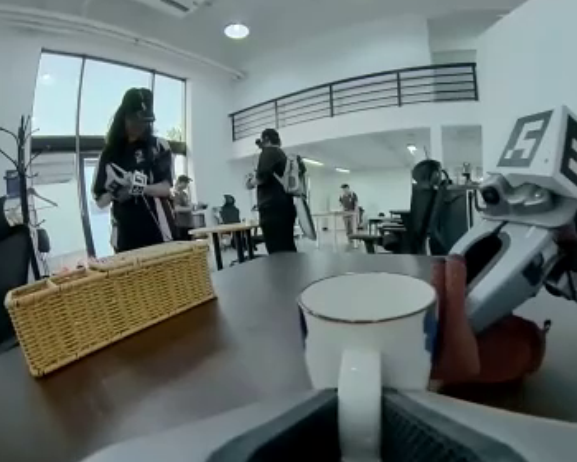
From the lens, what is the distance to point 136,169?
1.259 meters

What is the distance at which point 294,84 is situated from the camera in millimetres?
5552

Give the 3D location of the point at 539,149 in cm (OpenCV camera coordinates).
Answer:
(17.0, -6.6, 11.6)

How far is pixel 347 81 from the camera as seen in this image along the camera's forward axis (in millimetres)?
4791

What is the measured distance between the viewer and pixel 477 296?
131 millimetres

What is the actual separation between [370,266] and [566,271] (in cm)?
43.3

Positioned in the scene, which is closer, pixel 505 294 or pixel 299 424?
pixel 299 424

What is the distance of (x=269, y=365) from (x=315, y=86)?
19.785ft

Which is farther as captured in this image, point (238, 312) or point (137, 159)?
point (137, 159)

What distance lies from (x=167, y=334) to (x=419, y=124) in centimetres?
511.1

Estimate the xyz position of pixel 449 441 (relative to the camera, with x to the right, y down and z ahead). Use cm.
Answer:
(4.3, 6.1, 4.6)

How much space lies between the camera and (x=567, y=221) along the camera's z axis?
97mm

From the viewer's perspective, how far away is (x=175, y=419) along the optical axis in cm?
15.9

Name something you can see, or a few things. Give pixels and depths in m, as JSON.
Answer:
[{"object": "white handle", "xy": [358, 401], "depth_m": 0.082}]

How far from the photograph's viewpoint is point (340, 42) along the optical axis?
15.577 feet

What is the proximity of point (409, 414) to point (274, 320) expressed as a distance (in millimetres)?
267

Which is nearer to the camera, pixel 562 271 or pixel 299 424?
pixel 299 424

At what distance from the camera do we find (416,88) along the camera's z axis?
13.364ft
